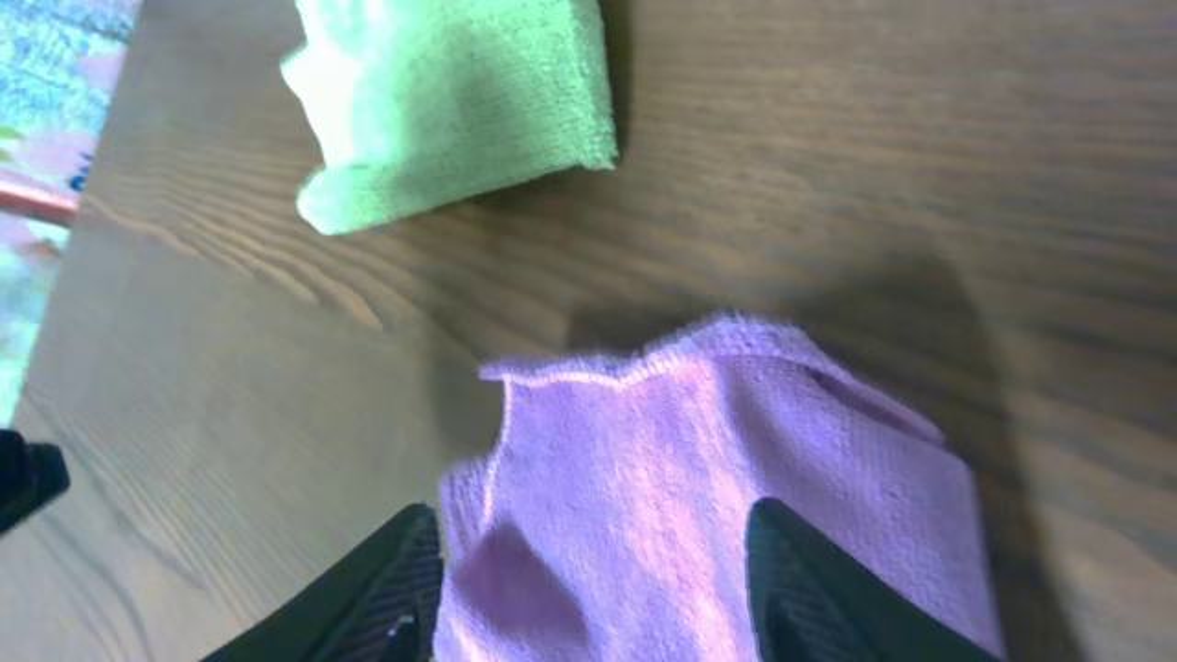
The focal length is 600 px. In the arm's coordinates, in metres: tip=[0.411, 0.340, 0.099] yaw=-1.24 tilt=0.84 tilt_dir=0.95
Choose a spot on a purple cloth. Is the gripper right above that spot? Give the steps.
Purple cloth: pixel (718, 422)
Going straight down, the gripper lands at: (722, 519)
Gap right in the picture ≈ 0.003 m
Gap up in the picture ≈ 0.023 m
Picture right, in the arm's axes = (cos(yaw), sin(yaw)) = (cos(-1.24), sin(-1.24)) = (0.325, -0.946)
Picture up, in the arm's axes = (-sin(yaw), cos(yaw)) = (0.946, 0.325)
Move = gap right × picture right + gap up × picture up = 0.003 × (0.325, -0.946) + 0.023 × (0.946, 0.325) = (0.023, 0.005) m
Goal = tip + move = (0.411, 0.340) + (0.023, 0.005) = (0.434, 0.345) m
Length of the move = √(0.023² + 0.005²) = 0.024 m
Lined up (within 0.02 m)? 0.024 ≥ 0.02, so no
